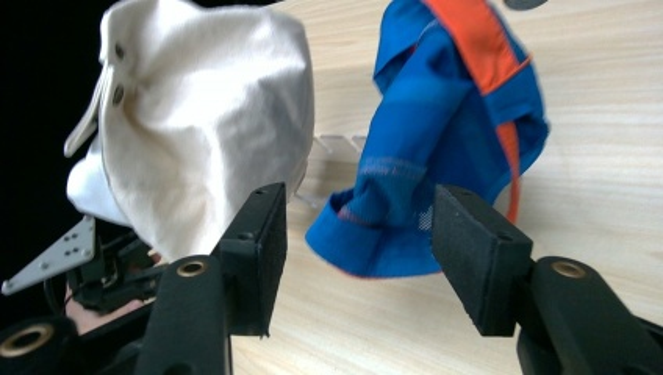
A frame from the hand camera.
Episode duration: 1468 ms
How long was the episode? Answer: The episode lasted 1468 ms.
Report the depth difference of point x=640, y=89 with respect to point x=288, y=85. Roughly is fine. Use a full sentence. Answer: The offset in depth of point x=640, y=89 relative to point x=288, y=85 is 5 cm.
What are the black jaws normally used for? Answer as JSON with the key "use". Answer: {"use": "gripping and holding objects"}
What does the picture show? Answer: A black gripper is over a pale wood-look surface, with a white fabric item on the left and a blue fabric item with an orange strip near the middle.
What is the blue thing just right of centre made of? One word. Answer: Fabric
